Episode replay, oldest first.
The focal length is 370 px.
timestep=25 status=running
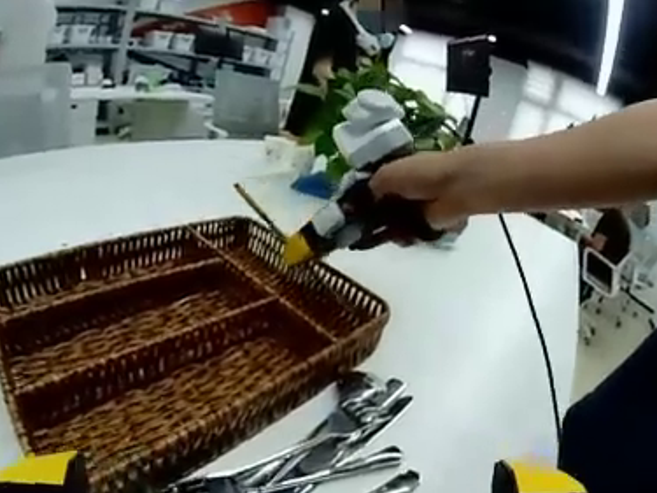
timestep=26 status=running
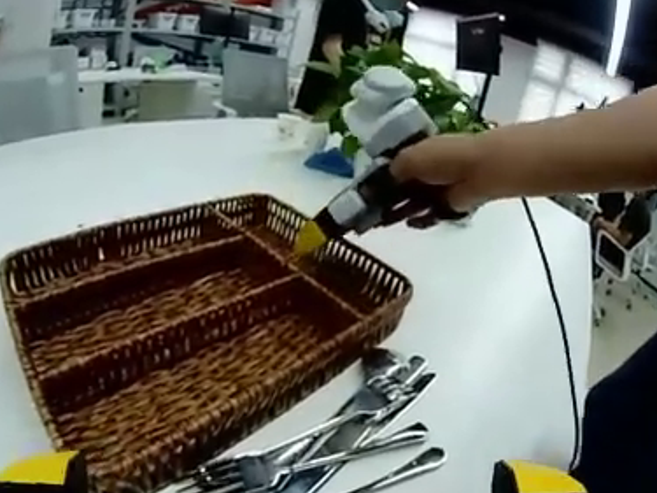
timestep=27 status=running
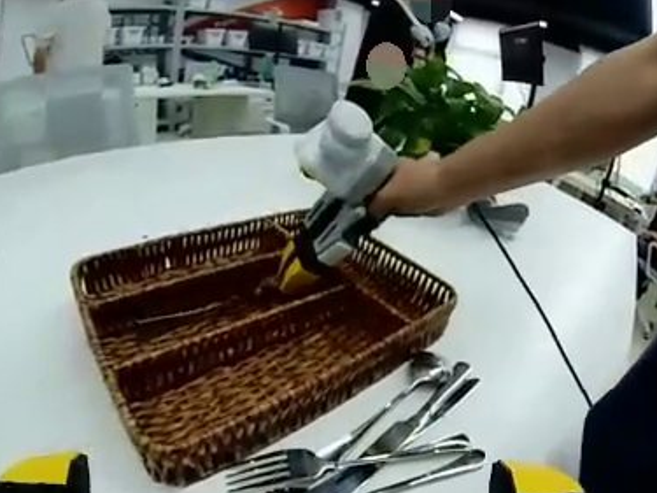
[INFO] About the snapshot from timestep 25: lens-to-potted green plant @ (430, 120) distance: 66 cm
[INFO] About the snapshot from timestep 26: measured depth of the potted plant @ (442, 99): 64 cm
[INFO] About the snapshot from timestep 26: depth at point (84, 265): 32 cm
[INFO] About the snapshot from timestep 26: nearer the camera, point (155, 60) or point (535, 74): point (155, 60)
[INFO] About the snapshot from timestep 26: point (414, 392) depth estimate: 31 cm
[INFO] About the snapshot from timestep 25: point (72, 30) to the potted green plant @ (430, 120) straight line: 458 cm
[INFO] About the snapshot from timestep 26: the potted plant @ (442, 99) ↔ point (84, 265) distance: 64 cm
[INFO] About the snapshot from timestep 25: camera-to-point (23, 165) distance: 63 cm
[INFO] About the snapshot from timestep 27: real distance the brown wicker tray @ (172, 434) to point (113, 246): 32 cm
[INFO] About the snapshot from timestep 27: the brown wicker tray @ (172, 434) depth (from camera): 23 cm
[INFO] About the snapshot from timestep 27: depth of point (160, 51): 381 cm
